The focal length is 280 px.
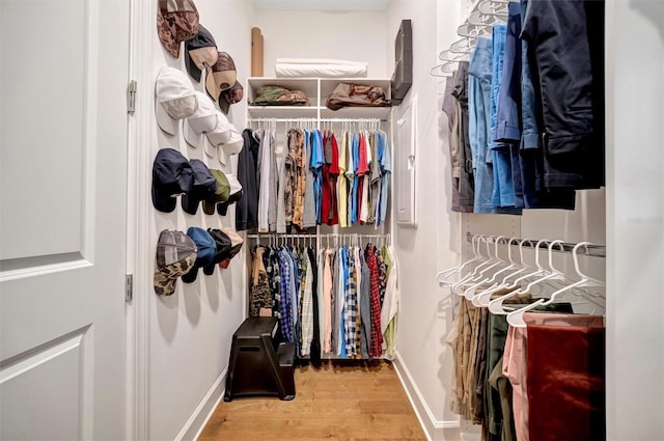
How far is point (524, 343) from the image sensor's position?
29.0 inches

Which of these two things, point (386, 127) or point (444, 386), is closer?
point (444, 386)

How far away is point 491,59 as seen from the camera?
978 mm

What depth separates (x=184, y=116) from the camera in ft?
3.98

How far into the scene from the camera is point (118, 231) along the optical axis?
989 millimetres

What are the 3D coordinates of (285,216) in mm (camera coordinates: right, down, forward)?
(-370, -33, 2234)

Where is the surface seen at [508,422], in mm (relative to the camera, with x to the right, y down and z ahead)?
(513, 587, 809)

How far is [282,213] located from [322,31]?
5.95 ft

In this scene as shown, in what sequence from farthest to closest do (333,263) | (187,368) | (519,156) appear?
(333,263) > (187,368) > (519,156)

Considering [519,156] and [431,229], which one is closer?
[519,156]

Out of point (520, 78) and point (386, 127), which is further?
point (386, 127)

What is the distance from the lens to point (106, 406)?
0.93 m

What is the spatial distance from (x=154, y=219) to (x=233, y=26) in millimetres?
1629

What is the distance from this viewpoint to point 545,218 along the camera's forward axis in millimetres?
1139

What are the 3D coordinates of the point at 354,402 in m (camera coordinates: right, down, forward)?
(0.14, 1.16, 1.78)

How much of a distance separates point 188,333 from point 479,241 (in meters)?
1.48

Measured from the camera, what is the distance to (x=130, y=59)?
1.04 m

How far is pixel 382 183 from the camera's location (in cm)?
227

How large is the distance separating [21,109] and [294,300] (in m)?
1.82

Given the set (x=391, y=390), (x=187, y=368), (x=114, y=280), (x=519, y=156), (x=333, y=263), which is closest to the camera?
(x=519, y=156)

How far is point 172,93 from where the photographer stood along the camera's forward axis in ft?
3.66

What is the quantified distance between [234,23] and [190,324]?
2032 mm

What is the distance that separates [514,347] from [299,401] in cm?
148
